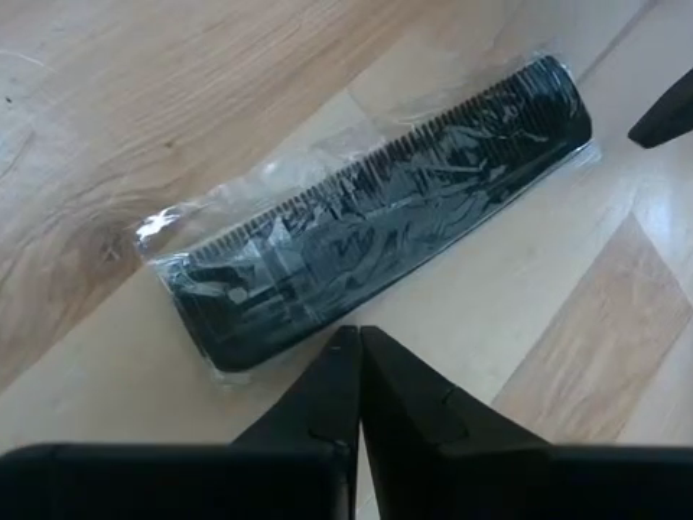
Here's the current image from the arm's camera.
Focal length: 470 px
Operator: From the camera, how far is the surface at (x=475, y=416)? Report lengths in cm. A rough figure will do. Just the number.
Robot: 7
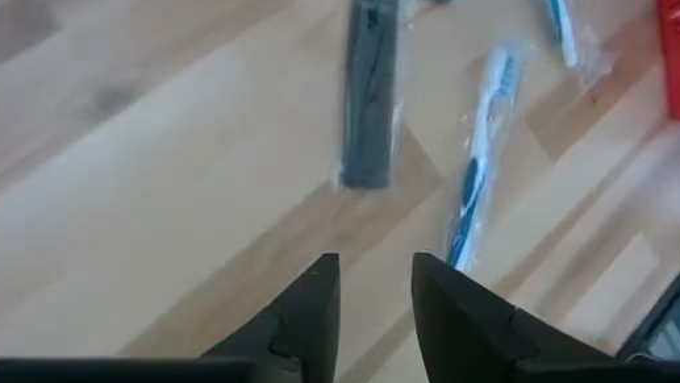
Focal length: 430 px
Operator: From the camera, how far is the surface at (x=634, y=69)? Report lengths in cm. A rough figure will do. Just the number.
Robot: 31
